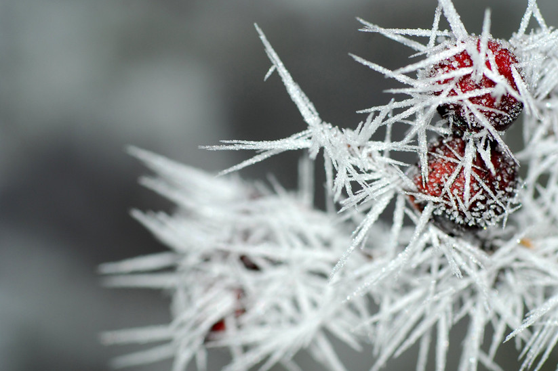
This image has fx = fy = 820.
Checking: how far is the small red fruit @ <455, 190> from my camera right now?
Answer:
Roughly 0.072 m
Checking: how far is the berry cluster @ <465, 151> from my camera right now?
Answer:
Roughly 0.071 m
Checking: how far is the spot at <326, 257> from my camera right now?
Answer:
Roughly 0.097 m
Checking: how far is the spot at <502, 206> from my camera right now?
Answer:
Roughly 0.074 m
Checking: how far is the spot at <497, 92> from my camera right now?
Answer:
Roughly 0.067 m
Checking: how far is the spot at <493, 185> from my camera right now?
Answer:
Roughly 0.073 m
